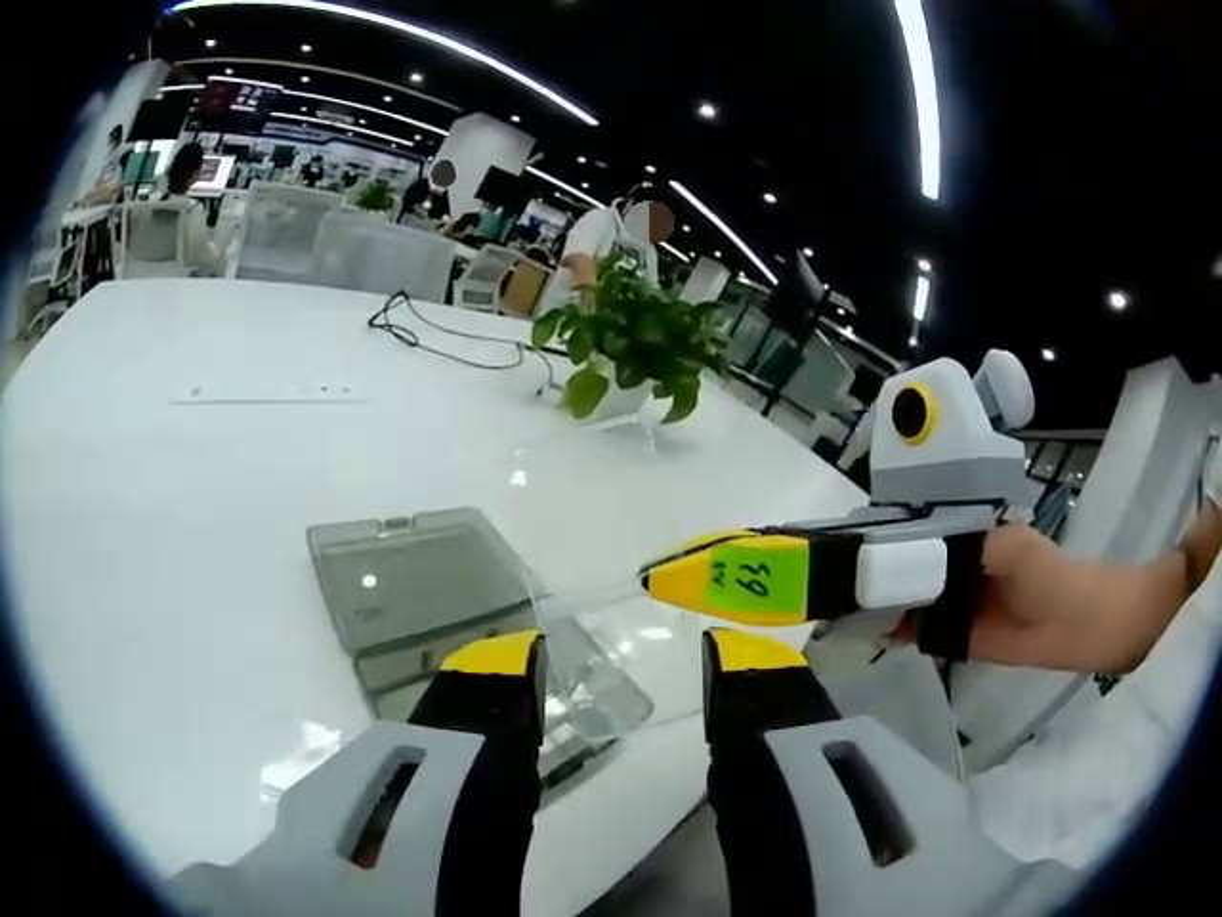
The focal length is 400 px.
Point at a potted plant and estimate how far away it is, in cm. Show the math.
Position in the image: (631, 335)
Endpoints: (545, 315), (700, 385)
Span in pixels = √((700 − 545)² + (385 − 315)²) = 170 px
Physical span ≈ 28.7 cm
Depth = focal length × physical span ÷ span in pixels = 400 × 28.7 ÷ 170 = 67.5 cm
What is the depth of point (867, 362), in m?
4.60
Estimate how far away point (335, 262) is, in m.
0.79
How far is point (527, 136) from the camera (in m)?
4.10
